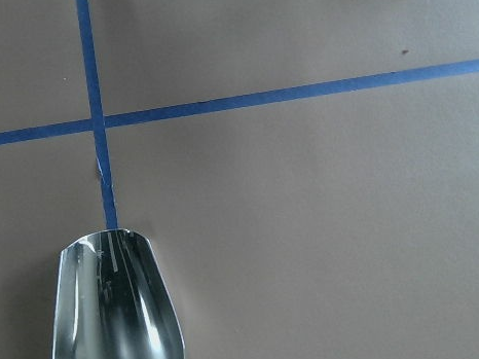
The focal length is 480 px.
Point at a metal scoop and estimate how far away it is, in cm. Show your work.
Position in the image: (118, 344)
Edges: (53, 347), (183, 347)
Size in pixels = 183 - 53 = 130 px
True size ~ 9.6 cm
Depth = focal length * true size / size in pixels = 480 * 9.6 / 130 = 35.4 cm
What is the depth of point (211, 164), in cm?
39.1
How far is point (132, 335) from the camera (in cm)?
35.9
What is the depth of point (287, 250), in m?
0.386
